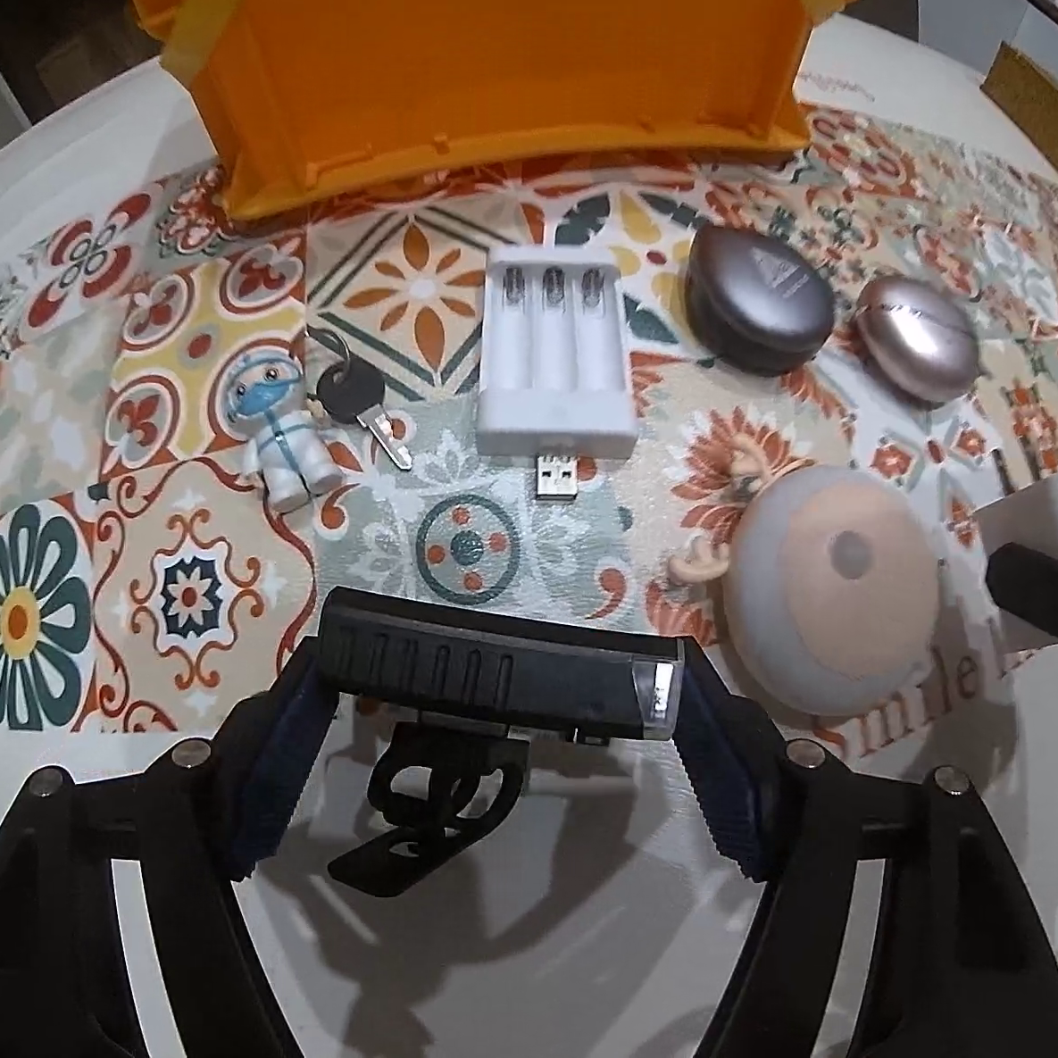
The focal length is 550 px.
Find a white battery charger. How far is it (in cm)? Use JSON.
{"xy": [555, 362], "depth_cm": 17.2}
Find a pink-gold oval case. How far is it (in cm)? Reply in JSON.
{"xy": [920, 340], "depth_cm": 15.2}
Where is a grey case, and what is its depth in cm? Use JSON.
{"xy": [763, 304], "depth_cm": 15.5}
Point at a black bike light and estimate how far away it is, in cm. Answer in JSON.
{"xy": [495, 675], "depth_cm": 9.5}
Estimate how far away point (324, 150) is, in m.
0.19
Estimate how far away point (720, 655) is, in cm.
14.5
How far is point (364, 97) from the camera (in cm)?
16.8
